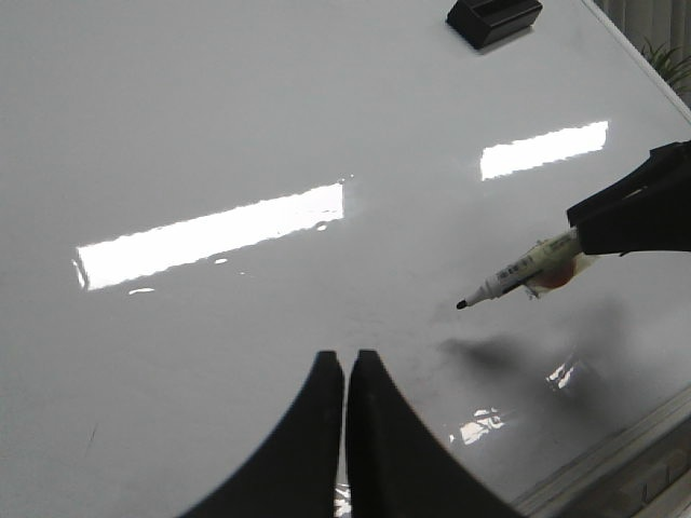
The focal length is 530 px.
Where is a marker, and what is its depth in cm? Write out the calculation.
Pixel: (557, 250)
Opposite edges: (476, 290), (578, 241)
Apparent span = √((578 − 476)² + (290 − 241)²) = 113 px
True span ≈ 7.0 cm
Depth = focal length × true span / apparent span = 530 × 7.0 / 113 = 32.8 cm
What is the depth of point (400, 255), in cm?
38.4
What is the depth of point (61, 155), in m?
0.334
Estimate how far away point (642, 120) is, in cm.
58.2
